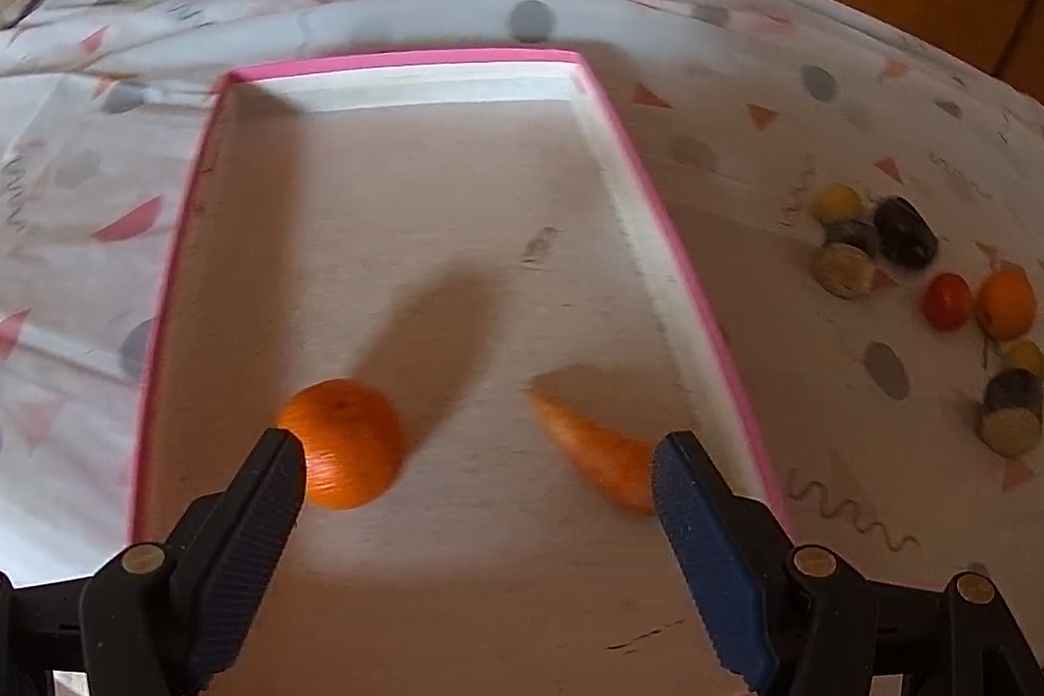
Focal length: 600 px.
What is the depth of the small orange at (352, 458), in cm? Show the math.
True span ~ 3.6 cm
Edges: (322, 382), (370, 501)
Apparent span = sqrt((370 - 322)**2 + (501 - 382)**2) = 128 px
Distance from the camera = focal length * true span / apparent span = 600 * 3.6 / 128 = 16.9 cm
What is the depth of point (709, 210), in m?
0.280
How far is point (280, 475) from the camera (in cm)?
9.7
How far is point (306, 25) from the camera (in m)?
0.345
